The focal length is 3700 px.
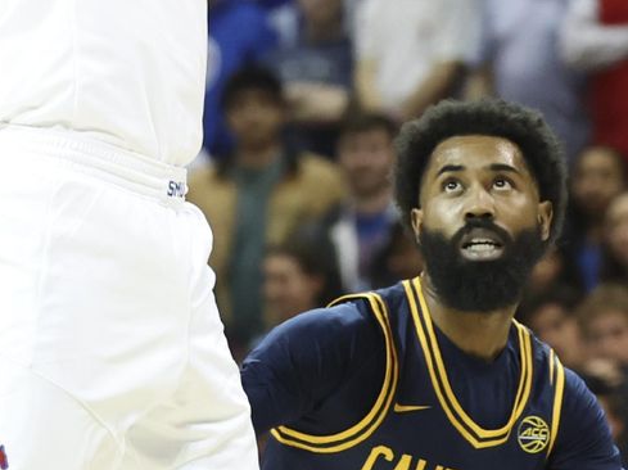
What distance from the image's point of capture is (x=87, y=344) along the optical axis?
602cm

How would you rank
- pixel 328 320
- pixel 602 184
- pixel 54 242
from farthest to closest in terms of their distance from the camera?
pixel 602 184, pixel 328 320, pixel 54 242

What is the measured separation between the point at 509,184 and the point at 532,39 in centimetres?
890

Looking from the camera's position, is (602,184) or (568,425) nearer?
(568,425)

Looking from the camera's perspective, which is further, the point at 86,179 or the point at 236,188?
the point at 236,188

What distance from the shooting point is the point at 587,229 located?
52.7 feet

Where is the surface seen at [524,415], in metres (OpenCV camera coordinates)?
(0.47, 0.40, 8.31)

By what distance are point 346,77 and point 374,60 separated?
0.39 meters

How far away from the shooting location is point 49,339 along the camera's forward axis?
19.6ft

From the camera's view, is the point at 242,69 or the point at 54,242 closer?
the point at 54,242

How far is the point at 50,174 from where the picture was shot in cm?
610

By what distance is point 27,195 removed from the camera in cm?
608

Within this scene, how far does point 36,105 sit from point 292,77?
11683 millimetres

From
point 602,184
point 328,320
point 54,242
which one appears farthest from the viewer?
point 602,184

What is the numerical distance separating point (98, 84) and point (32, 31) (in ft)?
0.50

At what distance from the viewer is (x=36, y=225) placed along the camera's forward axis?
6045mm

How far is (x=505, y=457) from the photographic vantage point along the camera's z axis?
8.28 metres

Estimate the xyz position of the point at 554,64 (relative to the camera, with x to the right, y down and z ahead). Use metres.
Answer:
(1.09, -0.77, 16.83)

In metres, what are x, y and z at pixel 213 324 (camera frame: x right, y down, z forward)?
(-0.17, 0.16, 6.44)

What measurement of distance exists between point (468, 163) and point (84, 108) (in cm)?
203

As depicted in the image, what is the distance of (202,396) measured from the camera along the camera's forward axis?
20.7 feet

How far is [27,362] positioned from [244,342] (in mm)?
9986

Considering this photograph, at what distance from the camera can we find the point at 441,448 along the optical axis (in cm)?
818
